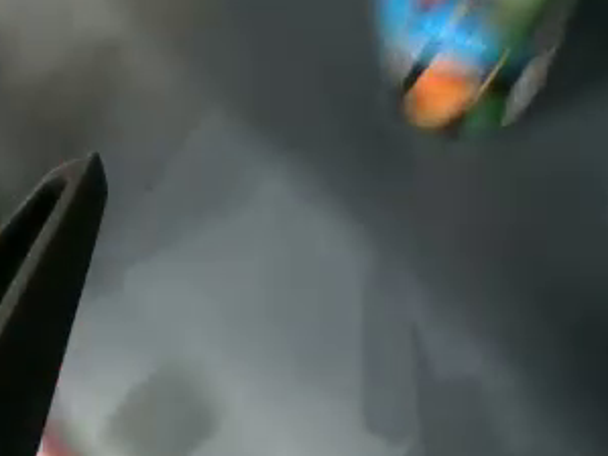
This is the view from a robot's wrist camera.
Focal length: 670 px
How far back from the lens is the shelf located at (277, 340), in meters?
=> 0.282 meters
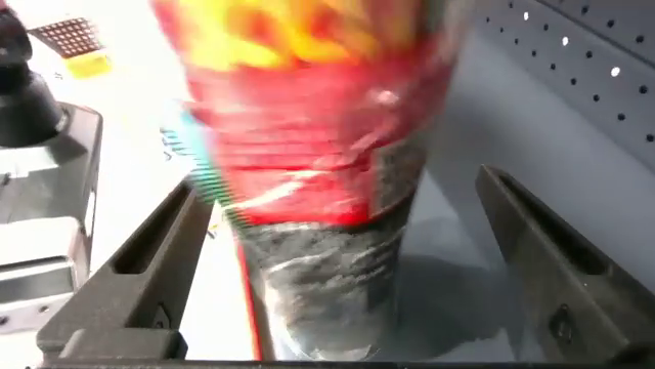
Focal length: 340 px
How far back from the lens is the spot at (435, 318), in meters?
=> 0.204 meters
